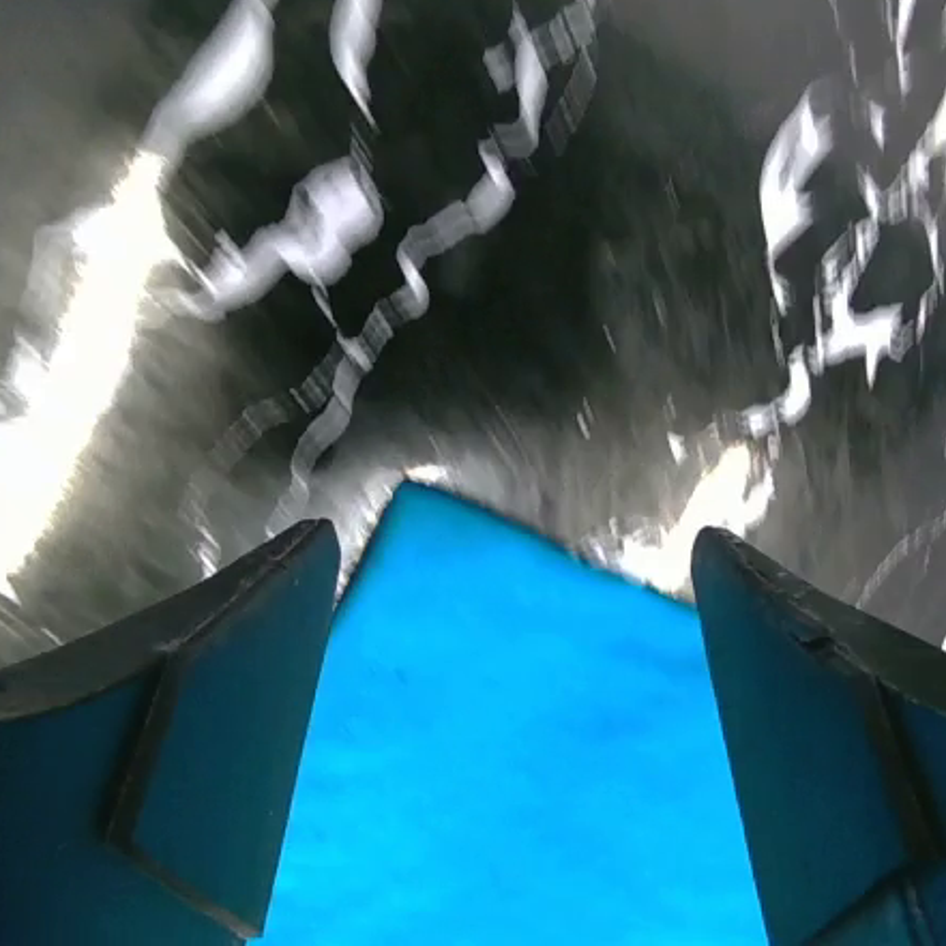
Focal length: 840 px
Measure how far the teal cloth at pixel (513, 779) is from the gripper's fingertips. (Unit: centimeters) Number only. 8.7
